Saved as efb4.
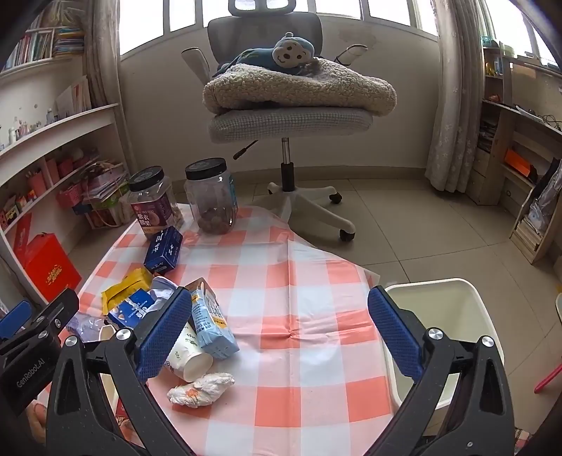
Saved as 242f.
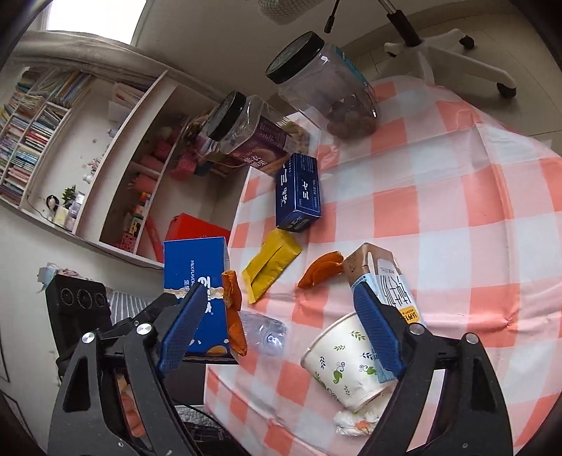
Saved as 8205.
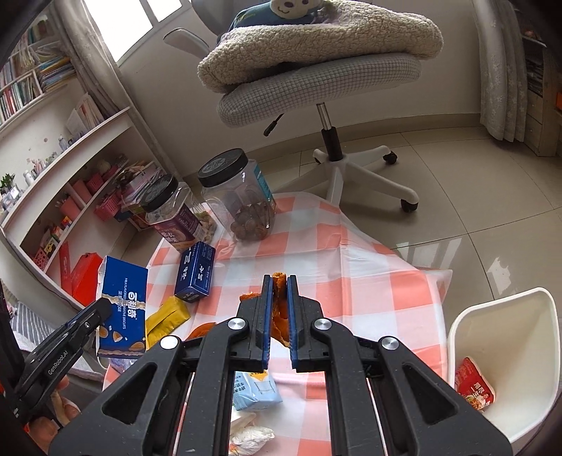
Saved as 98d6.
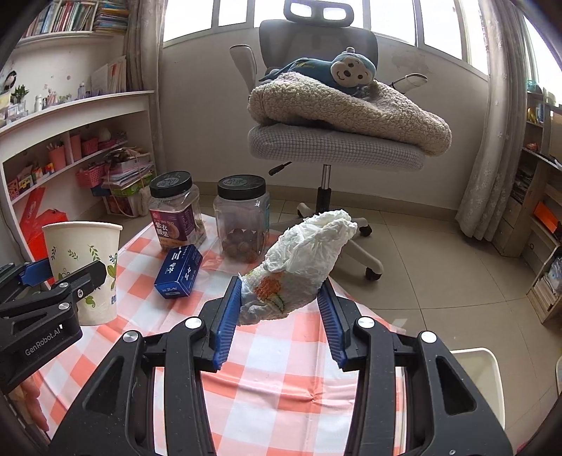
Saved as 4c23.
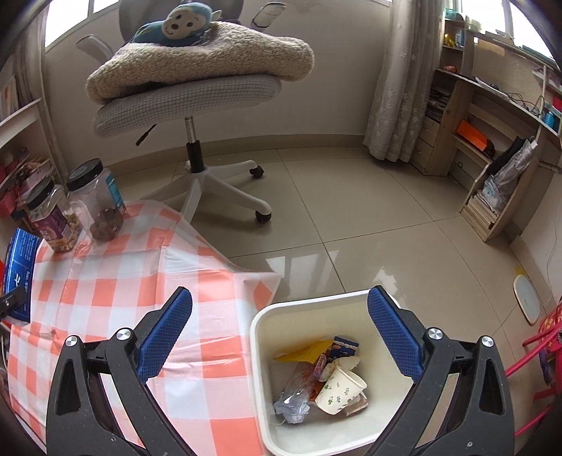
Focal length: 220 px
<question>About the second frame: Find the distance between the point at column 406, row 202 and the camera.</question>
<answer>8.3 inches.</answer>
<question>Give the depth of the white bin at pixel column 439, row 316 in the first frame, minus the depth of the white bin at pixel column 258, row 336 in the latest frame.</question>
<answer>3.0 inches.</answer>
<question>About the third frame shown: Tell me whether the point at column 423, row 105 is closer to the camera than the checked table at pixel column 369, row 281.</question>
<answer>No.</answer>
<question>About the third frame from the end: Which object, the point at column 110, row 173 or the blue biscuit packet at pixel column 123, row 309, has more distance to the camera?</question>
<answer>The point at column 110, row 173.</answer>
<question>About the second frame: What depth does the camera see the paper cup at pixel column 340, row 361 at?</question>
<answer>6.3 inches.</answer>
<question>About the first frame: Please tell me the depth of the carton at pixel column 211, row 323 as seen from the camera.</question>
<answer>9.6 inches.</answer>
